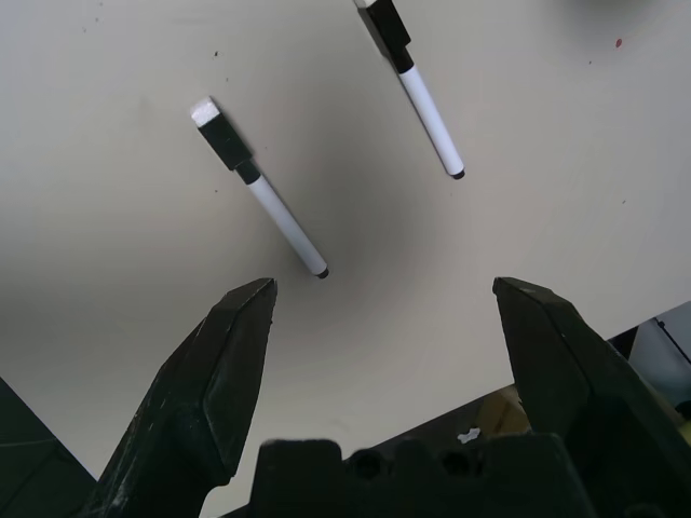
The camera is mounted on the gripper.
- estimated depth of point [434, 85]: 20.3 centimeters
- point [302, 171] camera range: 20.1 centimeters
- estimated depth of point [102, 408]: 22.7 centimeters
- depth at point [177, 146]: 17.7 centimeters
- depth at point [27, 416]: 21.6 centimeters
